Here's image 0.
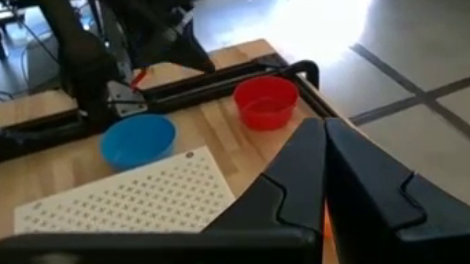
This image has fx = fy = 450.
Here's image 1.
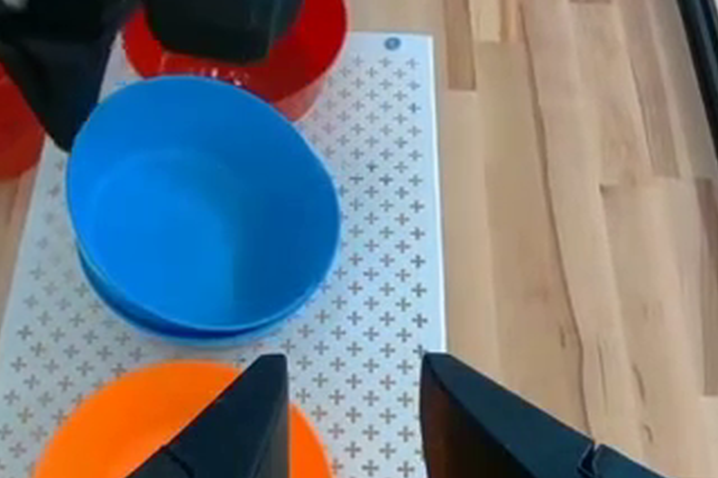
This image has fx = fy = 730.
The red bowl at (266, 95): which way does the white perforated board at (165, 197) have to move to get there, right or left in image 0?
Right.
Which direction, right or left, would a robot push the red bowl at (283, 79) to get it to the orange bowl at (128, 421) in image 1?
Left.
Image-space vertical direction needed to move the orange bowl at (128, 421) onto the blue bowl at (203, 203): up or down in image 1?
Up.
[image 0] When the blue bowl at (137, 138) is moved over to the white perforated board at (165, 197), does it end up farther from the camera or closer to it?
Closer.
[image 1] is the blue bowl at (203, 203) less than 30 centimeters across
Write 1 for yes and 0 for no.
1
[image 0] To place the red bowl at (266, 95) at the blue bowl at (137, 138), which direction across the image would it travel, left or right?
Left.
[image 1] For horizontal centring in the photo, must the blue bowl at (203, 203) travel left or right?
Right.
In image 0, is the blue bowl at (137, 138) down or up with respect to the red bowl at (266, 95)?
Down.
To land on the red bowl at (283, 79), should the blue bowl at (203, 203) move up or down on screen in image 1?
Up.
